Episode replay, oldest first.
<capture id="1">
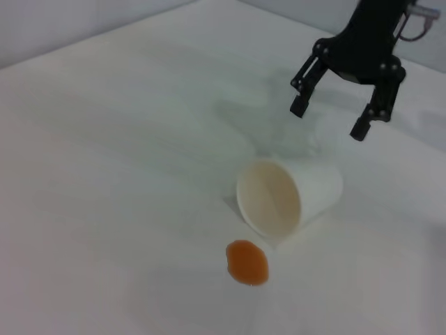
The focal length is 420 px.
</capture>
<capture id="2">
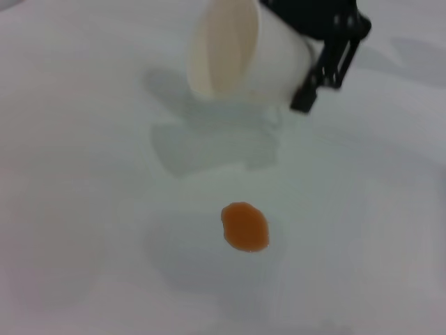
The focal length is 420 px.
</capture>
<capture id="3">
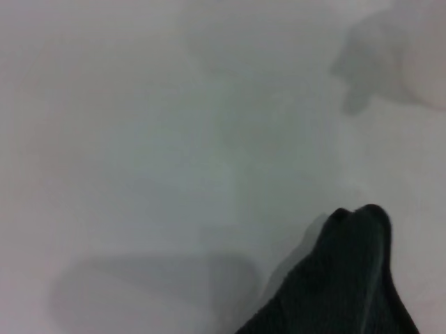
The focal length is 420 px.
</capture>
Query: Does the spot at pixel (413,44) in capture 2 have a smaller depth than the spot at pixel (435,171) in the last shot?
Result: Nope.
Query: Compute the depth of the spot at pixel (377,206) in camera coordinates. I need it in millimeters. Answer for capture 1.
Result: 454 millimetres.
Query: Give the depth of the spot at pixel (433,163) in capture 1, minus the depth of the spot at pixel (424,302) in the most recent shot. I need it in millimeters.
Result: 334 millimetres.
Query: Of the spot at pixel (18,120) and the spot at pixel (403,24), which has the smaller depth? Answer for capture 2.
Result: The spot at pixel (18,120).
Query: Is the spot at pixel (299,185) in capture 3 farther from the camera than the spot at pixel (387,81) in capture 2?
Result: Nope.
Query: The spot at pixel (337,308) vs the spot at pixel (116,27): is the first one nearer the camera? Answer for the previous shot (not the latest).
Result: Yep.
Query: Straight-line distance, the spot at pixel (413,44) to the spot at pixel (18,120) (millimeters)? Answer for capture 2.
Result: 519 millimetres.
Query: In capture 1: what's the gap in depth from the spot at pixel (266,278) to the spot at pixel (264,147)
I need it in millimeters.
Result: 154 millimetres.
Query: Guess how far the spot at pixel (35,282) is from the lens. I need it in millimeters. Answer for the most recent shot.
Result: 225 millimetres.
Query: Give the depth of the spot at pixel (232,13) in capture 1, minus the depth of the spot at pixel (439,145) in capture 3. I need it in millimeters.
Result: 621 millimetres.
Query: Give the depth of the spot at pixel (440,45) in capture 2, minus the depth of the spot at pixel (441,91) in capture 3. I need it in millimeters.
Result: 351 millimetres.
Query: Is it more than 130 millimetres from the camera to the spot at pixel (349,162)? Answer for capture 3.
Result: Yep.
